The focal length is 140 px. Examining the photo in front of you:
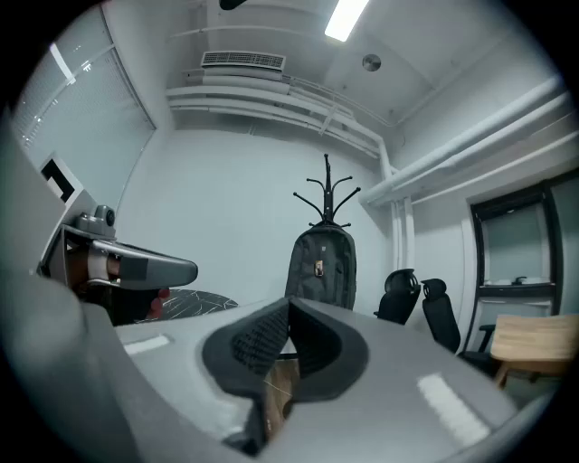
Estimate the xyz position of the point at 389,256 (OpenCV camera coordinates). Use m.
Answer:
(1.478, 0.391, 1.752)

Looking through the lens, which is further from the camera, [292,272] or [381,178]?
[381,178]

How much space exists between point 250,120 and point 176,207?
144.9 centimetres

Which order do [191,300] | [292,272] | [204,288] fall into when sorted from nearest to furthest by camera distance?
[292,272], [191,300], [204,288]

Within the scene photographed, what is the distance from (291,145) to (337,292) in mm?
1756

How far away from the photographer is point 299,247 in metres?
0.659

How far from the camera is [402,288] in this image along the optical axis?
0.774 meters

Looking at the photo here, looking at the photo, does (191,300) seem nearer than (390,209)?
Yes

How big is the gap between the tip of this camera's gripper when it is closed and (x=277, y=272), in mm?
1271

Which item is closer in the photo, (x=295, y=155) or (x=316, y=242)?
(x=316, y=242)

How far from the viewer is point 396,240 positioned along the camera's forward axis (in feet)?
4.799

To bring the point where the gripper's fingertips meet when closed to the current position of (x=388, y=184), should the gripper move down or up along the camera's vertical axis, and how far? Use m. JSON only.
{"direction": "up", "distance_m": 0.569}

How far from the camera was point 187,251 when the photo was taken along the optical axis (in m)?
1.142

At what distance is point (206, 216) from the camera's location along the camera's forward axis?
124.0 cm

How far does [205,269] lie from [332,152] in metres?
2.148

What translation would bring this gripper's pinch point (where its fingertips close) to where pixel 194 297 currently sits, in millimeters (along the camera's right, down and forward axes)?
(-784, 508, 816)

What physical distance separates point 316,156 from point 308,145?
0.676ft

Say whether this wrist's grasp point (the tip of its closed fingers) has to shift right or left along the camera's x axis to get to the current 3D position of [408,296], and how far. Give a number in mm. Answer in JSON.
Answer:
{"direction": "right", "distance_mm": 836}

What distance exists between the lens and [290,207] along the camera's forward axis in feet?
4.830

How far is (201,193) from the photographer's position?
1256mm

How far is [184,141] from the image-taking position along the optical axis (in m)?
1.279

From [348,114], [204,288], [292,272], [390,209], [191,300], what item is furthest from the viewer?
[390,209]

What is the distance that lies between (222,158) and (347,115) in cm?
159.5

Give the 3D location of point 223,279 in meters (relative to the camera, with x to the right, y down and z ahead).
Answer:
(-0.638, 0.475, 1.183)

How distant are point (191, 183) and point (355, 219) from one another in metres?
2.016

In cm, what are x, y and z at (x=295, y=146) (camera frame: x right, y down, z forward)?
(7.0, -110.3, 162.5)

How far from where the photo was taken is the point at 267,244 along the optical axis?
134.1 cm
